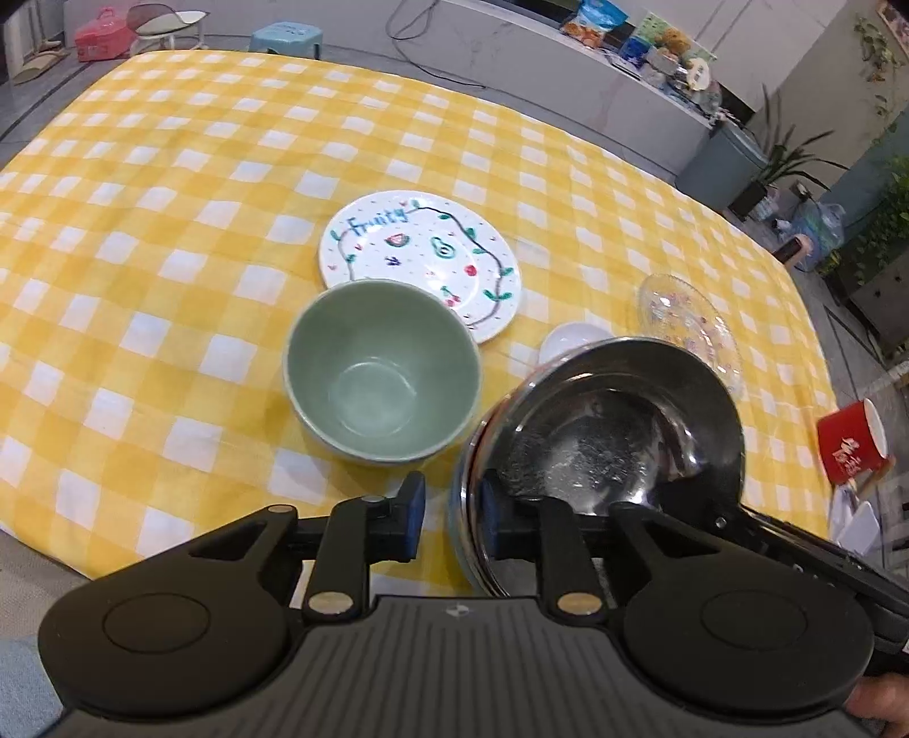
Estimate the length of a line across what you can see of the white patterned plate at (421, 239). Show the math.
Actual size: about 14.8 cm
Edge pixels: (330, 221), (520, 292)
Apparent size = sqrt((520 - 330)^2 + (292 - 221)^2) = 203 px
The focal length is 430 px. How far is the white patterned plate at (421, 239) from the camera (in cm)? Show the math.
Depth = focal length * actual size / apparent size = 430 * 14.8 / 203 = 31.3 cm
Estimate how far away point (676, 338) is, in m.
0.37
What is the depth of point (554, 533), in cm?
8.4
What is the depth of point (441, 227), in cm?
32.0
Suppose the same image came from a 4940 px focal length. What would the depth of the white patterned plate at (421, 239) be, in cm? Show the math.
Depth = focal length * actual size / apparent size = 4940 * 14.8 / 203 = 360.2 cm
